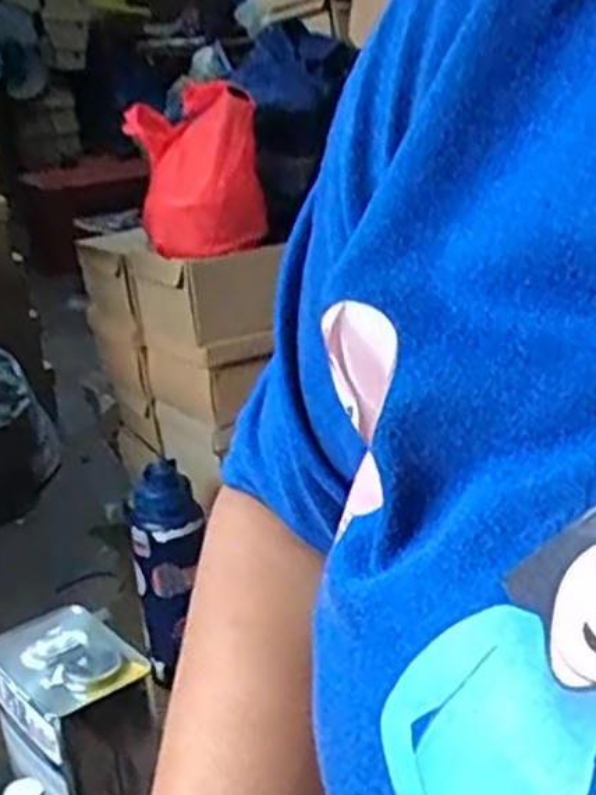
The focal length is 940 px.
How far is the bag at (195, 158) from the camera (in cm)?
113.6
